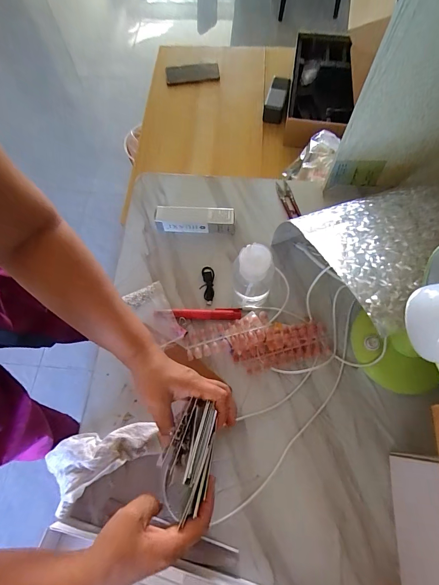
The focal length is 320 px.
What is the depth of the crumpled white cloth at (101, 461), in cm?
43.0
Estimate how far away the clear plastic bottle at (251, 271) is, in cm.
47.4
